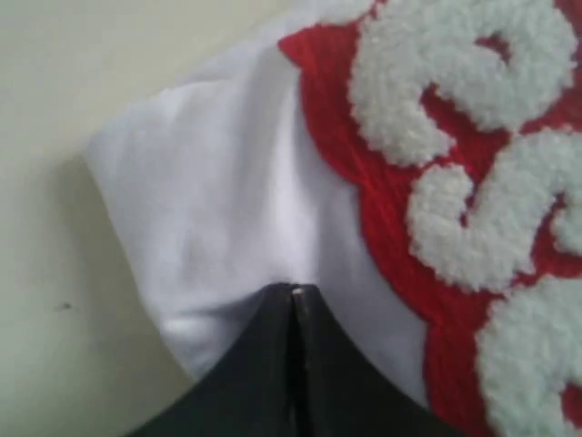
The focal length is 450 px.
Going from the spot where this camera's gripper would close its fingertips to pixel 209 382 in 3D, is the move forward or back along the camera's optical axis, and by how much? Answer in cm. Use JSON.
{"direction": "back", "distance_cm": 4.7}

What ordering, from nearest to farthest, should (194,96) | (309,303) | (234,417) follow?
(234,417)
(309,303)
(194,96)

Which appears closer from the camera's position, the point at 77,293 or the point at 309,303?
the point at 309,303

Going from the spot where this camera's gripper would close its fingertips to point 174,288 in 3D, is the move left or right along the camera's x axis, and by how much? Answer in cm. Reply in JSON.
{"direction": "left", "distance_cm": 3.2}

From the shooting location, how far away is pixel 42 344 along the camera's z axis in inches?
5.76

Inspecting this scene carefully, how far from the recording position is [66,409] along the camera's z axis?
0.468 feet

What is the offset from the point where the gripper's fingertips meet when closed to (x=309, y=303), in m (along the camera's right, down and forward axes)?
(0.003, -0.008, -0.018)

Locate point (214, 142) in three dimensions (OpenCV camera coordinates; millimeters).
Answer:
(-22, -16, 128)

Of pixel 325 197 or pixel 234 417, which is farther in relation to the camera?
pixel 325 197

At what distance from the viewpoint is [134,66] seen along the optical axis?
159 millimetres

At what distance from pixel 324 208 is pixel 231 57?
5.8cm

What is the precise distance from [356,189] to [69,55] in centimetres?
11.5

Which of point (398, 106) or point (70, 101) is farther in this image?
point (70, 101)

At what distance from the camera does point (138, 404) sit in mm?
141

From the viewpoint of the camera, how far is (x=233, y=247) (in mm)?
121

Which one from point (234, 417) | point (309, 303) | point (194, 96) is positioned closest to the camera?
point (234, 417)

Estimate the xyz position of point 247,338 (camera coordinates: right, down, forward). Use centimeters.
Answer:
(-0.8, 2.7, 8.8)

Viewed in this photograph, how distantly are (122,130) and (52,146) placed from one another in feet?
0.141

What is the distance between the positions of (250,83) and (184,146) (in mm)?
28

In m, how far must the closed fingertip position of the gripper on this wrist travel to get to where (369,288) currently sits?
0.021

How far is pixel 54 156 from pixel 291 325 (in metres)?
0.110

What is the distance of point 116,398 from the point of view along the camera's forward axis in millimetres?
142

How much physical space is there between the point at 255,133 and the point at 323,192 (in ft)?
0.085

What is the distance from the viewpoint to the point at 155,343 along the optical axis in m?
0.143

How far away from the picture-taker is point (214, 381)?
0.073 meters

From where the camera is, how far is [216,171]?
0.415 ft

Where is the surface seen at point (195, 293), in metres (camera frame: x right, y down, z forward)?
(-0.025, 0.025, 0.120)
